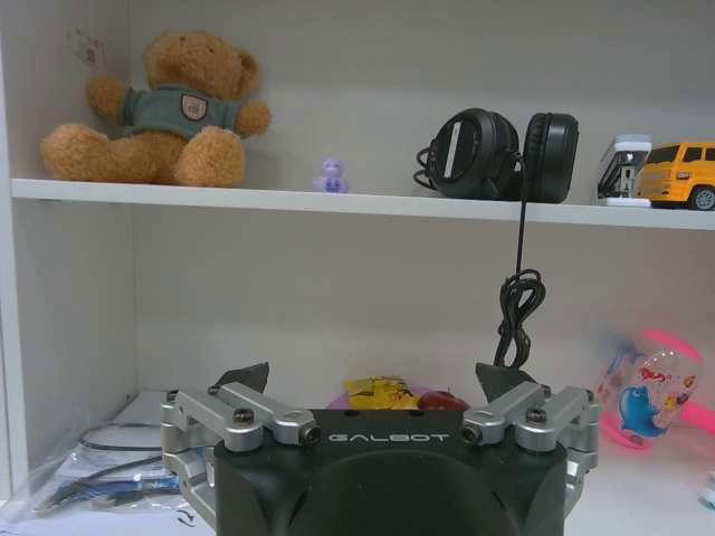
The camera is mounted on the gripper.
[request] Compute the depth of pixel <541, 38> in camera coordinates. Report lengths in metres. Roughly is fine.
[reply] 0.62 m
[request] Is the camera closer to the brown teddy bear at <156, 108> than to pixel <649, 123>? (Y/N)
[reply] Y
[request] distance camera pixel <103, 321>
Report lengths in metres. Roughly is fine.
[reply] 0.59 m
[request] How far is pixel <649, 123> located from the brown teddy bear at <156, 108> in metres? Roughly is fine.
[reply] 0.68 m
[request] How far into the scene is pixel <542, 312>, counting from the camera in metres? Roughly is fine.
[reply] 0.68 m
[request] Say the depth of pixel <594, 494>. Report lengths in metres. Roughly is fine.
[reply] 0.53 m
